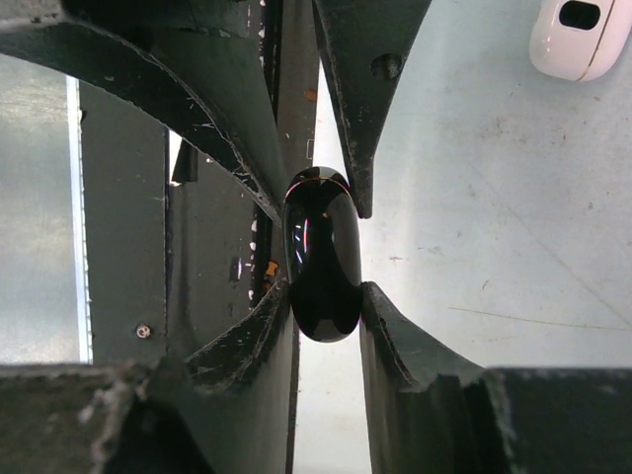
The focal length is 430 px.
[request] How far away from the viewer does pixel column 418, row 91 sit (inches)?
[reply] ~9.7 in
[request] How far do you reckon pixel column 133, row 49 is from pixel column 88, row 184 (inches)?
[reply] ~9.5 in
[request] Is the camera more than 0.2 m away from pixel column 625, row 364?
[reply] yes
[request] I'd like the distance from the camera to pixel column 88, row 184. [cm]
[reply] ~28.6 cm
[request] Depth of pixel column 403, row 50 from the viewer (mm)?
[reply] ~86 mm
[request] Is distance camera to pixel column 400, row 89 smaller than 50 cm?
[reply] yes
